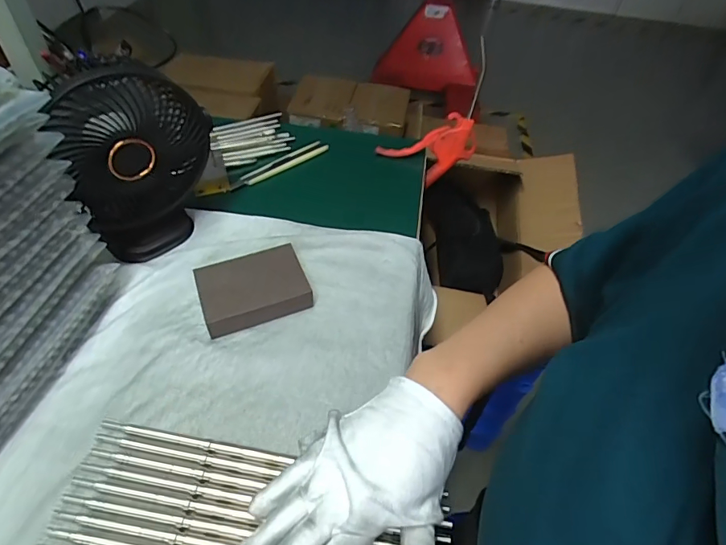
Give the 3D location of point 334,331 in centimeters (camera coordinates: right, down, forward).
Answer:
(-2.6, 5.4, 41.0)

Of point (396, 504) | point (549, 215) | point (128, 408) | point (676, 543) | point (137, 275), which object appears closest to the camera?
point (676, 543)

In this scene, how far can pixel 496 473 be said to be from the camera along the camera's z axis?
10.25 inches

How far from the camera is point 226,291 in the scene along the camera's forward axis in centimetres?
40.5

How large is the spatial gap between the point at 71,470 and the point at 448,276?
572 millimetres

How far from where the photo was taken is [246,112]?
141.5 centimetres

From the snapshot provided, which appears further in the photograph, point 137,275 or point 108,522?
point 137,275

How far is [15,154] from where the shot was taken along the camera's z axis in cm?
29.6

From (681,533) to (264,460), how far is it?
253mm

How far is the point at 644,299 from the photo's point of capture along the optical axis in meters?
0.241

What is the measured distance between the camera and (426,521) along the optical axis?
0.909 ft

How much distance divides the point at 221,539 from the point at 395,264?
284 mm

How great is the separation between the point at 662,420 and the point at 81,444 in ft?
1.246

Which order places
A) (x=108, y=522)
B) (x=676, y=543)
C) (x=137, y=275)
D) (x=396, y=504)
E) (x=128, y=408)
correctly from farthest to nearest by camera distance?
(x=137, y=275) → (x=128, y=408) → (x=108, y=522) → (x=396, y=504) → (x=676, y=543)

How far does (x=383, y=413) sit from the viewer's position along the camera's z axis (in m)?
0.311

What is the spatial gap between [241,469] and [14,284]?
0.207 metres

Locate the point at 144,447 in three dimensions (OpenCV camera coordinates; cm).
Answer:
(-16.3, 13.1, 33.6)

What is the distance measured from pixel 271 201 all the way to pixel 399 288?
0.230 metres

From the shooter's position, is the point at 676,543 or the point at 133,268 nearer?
the point at 676,543

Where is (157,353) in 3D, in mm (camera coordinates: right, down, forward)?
(-179, 70, 390)

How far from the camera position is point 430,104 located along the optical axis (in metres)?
2.186

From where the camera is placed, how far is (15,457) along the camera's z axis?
336mm

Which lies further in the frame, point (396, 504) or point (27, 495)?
point (27, 495)
